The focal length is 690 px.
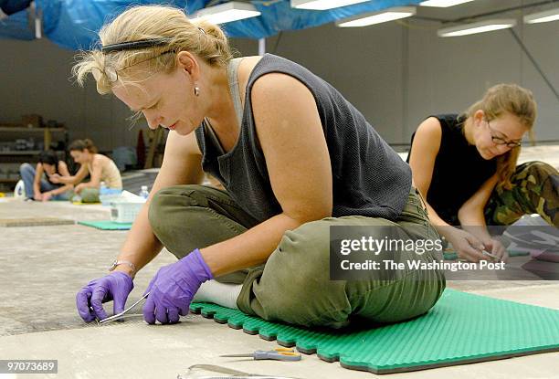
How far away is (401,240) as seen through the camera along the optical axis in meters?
1.48

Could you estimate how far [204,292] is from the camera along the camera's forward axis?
1.86m

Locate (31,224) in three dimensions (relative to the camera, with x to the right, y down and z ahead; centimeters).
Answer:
(-167, 23, 465)

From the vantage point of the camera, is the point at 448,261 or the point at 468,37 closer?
the point at 448,261

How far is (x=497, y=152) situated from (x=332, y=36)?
9.72 metres

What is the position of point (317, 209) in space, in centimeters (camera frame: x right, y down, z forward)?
(8, 4, 145)

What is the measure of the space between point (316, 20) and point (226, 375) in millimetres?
5416

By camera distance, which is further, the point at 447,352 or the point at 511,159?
the point at 511,159

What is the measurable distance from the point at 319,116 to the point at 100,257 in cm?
193

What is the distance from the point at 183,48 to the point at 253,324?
2.08ft

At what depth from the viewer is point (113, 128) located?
12648 mm

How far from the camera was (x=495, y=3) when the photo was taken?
9.68 m

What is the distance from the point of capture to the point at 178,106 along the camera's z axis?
1.46 meters

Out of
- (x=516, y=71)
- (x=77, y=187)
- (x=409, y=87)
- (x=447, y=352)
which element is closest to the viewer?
(x=447, y=352)

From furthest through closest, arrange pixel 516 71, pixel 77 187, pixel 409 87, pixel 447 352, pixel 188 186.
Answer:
1. pixel 409 87
2. pixel 516 71
3. pixel 77 187
4. pixel 188 186
5. pixel 447 352

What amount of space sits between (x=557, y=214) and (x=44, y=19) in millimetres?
4608

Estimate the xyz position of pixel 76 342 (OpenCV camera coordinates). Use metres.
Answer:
(-0.43, 0.33, 1.48)

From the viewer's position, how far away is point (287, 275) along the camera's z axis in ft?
4.62

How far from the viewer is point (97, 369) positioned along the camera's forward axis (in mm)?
1271

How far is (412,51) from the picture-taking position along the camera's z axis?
36.2 ft

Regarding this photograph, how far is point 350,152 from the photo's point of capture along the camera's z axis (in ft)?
4.98

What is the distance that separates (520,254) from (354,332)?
169cm

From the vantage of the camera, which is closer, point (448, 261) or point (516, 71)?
point (448, 261)
